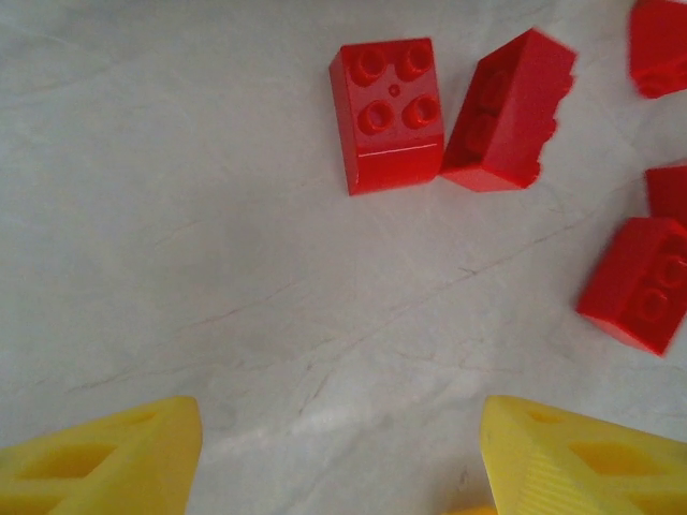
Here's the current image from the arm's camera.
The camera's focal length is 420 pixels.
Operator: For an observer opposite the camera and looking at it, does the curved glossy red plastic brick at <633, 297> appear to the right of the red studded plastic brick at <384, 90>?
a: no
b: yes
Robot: a
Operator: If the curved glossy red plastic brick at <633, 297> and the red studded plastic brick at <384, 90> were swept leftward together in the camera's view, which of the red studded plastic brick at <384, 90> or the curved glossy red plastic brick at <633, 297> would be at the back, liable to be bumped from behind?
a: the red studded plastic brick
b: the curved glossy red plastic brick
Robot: b
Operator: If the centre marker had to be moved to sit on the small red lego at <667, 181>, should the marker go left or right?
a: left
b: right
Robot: b
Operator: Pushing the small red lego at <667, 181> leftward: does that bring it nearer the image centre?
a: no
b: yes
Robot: b
